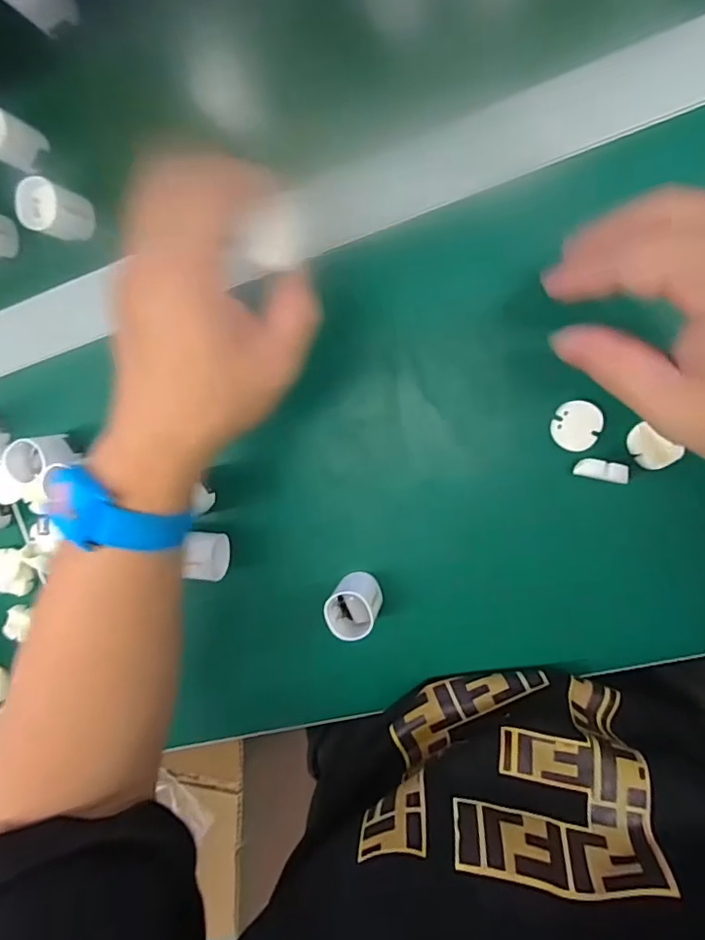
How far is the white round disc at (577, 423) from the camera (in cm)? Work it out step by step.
Edges: (549, 426), (604, 426)
Real size: about 3.1 cm
Apparent size = 604 - 549 = 55 px
Focal length: about 540 px
Distance from the camera = focal length * real size / apparent size = 540 * 3.1 / 55 = 30.4 cm
